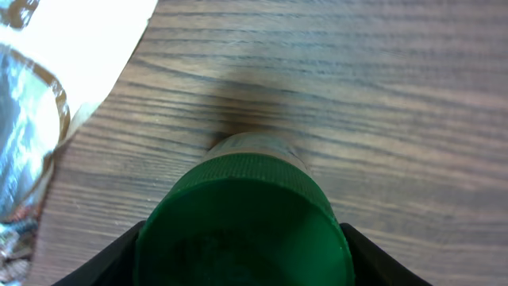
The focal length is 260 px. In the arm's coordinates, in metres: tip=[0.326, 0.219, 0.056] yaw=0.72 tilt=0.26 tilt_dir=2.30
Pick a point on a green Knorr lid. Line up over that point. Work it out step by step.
Green Knorr lid: pixel (240, 229)
Where the gripper would land: (252, 181)
Gap right in the image ≈ -0.002 m
Gap up in the image ≈ 0.019 m, ignoring height (the point only appears below the landing spot because of the viewpoint)
Image right, in the arm's axes = (cos(yaw), sin(yaw)) = (cos(0.72), sin(0.72)) = (0.752, 0.659)
Image up, in the arm's axes = (-sin(yaw), cos(yaw)) = (-0.659, 0.752)
Move = gap right × image right + gap up × image up = -0.002 × (0.752, 0.659) + 0.019 × (-0.659, 0.752) = (-0.014, 0.013) m
Target = tip + move = (0.326, 0.219) + (-0.014, 0.013) = (0.312, 0.232) m
Distance to move = √((-0.014)² + 0.013²) = 0.019 m
Lined up already (within 0.02 m)? 0.019 < 0.02, so yes
